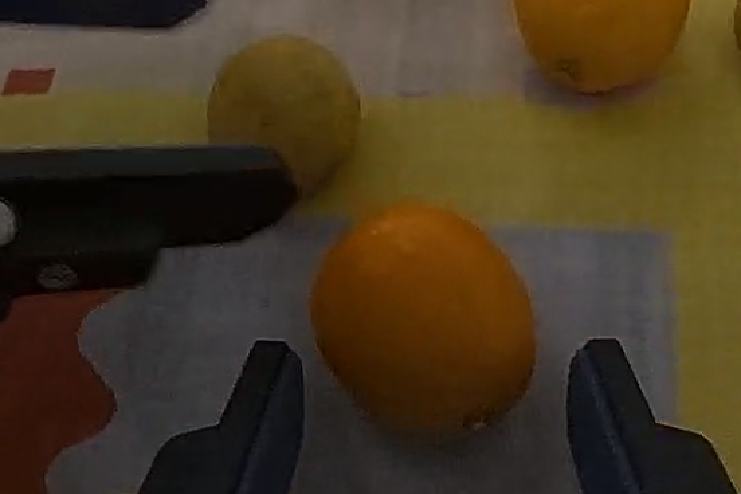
Horizontally in the photo, is the path from the orange at (424,313) to the small yellow-brown fruit at (290,105) to the right or to the left?

Left

Quick check: is the orange at (424,313) more than 0.013 meters wide? Answer yes or no.

Yes

If the robot picked up the orange at (424,313) and carried it over to the small yellow-brown fruit at (290,105), would it move up or down in the image?

Up

